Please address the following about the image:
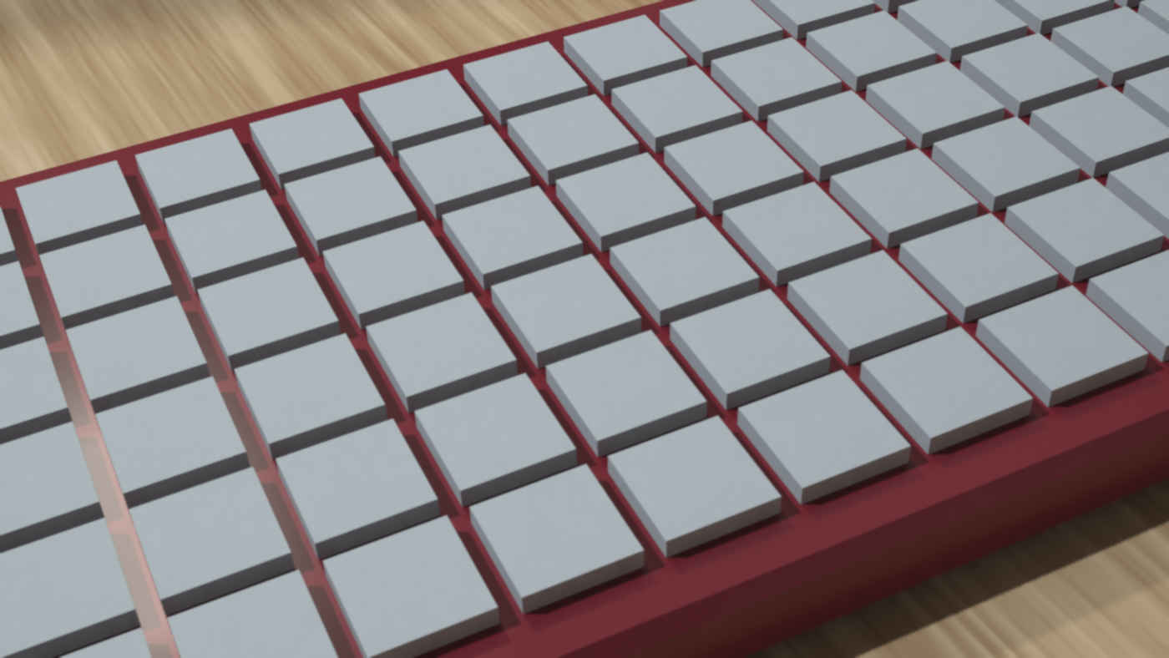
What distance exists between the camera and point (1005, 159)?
248mm

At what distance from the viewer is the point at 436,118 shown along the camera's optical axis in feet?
0.86

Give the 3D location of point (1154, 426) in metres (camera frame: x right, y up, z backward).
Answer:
(0.075, -0.013, -0.209)

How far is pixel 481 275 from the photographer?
0.759 ft

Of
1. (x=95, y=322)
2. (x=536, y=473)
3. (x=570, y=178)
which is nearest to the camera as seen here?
(x=536, y=473)

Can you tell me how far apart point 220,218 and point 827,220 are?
92 millimetres

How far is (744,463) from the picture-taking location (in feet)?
0.66

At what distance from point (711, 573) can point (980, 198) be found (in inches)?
3.37

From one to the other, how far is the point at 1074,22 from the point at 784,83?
0.179 feet

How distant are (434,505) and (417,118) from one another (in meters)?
0.09

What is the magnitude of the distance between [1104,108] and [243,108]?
15.3 centimetres

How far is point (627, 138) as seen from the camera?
0.26 metres

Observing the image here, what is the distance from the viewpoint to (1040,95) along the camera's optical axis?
261mm

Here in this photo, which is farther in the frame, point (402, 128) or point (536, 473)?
point (402, 128)

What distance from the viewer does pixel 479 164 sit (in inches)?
9.88

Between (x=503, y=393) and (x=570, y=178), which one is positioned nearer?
(x=503, y=393)

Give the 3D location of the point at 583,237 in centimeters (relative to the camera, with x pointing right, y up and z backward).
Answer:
(0.0, 1.4, -24.1)

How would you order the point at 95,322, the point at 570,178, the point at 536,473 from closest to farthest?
the point at 536,473
the point at 95,322
the point at 570,178

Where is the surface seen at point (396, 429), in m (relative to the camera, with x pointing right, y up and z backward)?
(-0.024, -0.013, -0.207)

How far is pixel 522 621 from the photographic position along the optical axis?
0.19 meters

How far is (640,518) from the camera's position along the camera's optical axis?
198 millimetres

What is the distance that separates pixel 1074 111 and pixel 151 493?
0.15 meters

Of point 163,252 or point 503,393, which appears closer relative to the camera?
point 503,393
